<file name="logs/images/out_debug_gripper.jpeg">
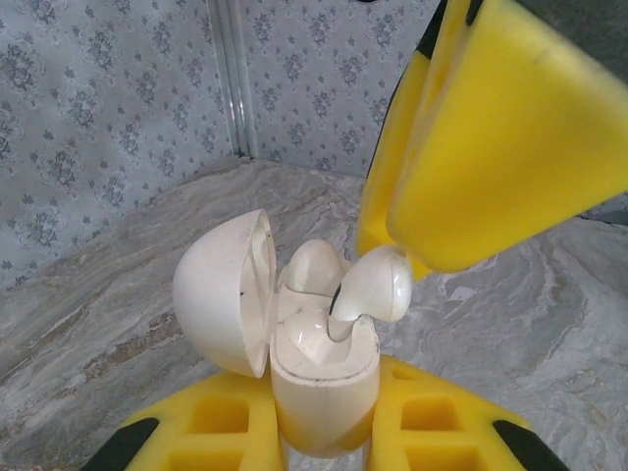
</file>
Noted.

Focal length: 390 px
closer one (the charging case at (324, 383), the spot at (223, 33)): the charging case at (324, 383)
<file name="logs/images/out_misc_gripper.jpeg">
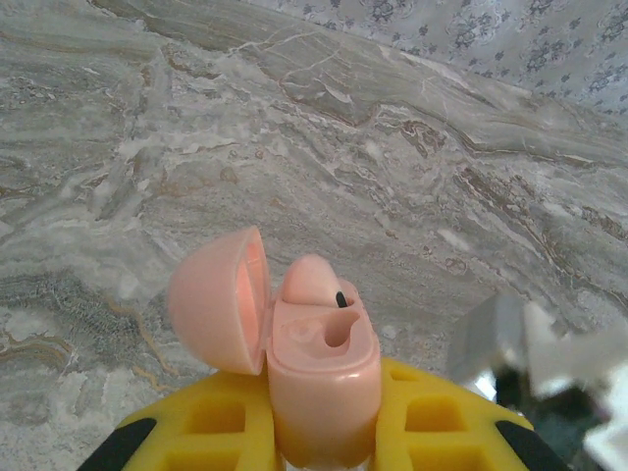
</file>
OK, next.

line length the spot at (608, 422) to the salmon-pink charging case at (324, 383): 0.087 meters
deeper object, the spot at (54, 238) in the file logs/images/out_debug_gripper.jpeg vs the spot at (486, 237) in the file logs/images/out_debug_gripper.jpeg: the spot at (54, 238) in the file logs/images/out_debug_gripper.jpeg
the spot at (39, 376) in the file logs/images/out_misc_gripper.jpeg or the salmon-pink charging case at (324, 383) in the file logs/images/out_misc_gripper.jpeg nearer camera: the salmon-pink charging case at (324, 383) in the file logs/images/out_misc_gripper.jpeg
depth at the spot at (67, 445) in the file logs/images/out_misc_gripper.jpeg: 0.191 meters
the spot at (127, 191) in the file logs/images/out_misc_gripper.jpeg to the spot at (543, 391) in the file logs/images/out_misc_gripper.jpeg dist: 0.261 meters
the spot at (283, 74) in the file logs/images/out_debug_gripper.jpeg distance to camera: 0.733 meters
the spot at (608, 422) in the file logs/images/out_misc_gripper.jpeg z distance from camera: 0.098 meters
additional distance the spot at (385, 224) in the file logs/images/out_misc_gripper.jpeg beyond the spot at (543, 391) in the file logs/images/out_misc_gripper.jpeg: 0.223 meters
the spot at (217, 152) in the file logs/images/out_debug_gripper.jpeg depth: 0.800 meters
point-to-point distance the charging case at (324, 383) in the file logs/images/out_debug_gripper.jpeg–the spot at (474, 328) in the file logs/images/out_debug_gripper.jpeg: 0.374 meters
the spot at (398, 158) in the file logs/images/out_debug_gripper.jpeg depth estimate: 0.095 meters
